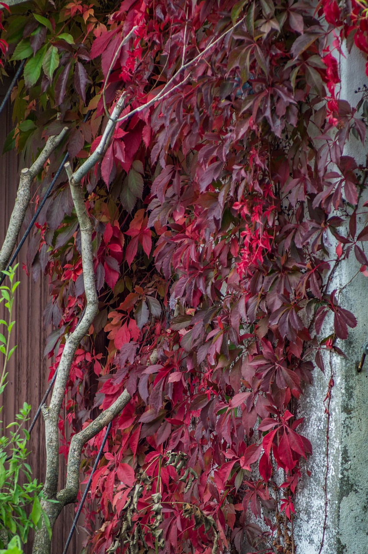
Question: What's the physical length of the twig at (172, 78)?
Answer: 0.41 m.

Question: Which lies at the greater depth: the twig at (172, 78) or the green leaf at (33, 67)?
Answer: The green leaf.

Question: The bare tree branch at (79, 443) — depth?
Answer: 1.62 m.

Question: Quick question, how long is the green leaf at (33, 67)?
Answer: 0.11 m.

